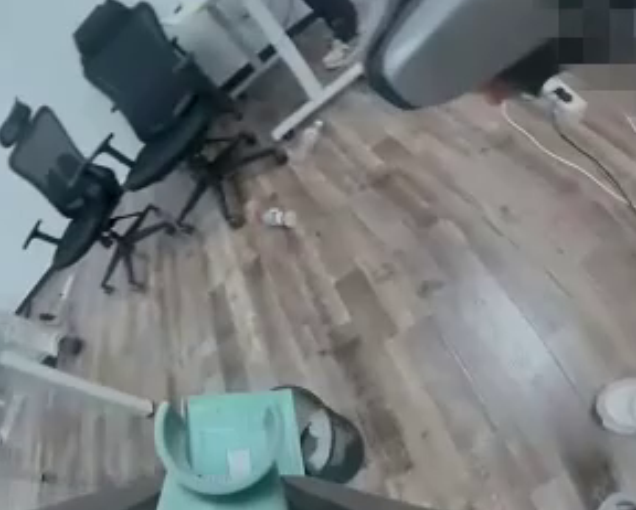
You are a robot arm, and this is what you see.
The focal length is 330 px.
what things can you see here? two black office chairs, white desk legs, a teal gripper part, a dark round bin-like container, some cables and a wood-look floor.
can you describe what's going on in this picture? it's a tilted view of an office floor with black rolling chairs by the wall and a teal gripper piece poking in at the bottom.
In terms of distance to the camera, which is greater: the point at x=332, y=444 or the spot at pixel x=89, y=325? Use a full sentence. In terms of distance to the camera, between the point at x=332, y=444 and the spot at pixel x=89, y=325 the larger belongs to the spot at pixel x=89, y=325.
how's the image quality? a bit blurry and low-res, but decently lit
